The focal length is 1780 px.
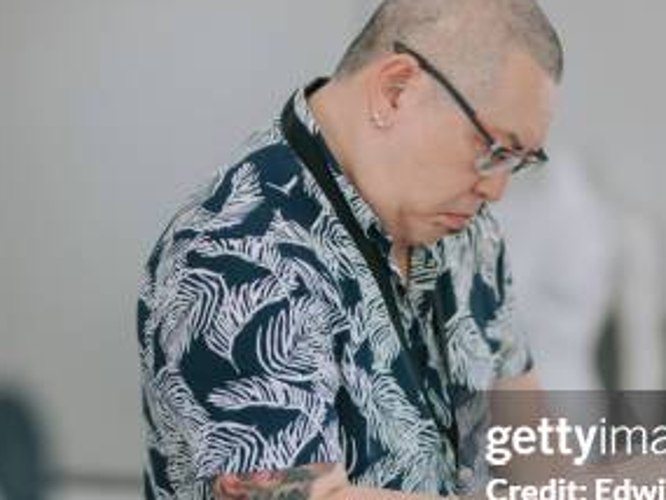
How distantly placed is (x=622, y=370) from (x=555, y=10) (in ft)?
3.29

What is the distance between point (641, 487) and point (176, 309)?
0.56 metres

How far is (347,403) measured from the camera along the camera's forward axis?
2015mm

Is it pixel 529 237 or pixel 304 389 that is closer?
pixel 304 389

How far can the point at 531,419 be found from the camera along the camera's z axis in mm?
2321

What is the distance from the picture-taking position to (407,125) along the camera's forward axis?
2058 millimetres

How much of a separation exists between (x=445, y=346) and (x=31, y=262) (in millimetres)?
3685

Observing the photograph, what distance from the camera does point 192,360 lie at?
191cm

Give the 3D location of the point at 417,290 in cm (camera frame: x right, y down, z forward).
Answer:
(10, 5, 218)

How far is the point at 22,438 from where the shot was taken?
101cm

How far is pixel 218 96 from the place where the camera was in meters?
5.34

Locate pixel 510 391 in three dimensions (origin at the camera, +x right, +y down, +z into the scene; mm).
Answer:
(233, 186, 2332)

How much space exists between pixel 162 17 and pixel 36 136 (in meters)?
0.60

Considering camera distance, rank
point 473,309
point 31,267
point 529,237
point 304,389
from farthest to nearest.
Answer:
1. point 31,267
2. point 529,237
3. point 473,309
4. point 304,389

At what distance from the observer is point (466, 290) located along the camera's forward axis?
2269 mm

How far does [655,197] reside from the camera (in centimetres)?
476

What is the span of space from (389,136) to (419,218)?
0.11 metres

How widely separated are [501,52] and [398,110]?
0.14m

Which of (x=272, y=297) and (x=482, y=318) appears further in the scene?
(x=482, y=318)

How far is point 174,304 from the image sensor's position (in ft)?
6.37

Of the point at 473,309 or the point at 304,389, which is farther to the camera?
the point at 473,309

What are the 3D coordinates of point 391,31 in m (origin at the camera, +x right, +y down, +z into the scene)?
(0.07, -0.25, 2.07)

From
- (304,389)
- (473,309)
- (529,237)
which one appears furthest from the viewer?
(529,237)
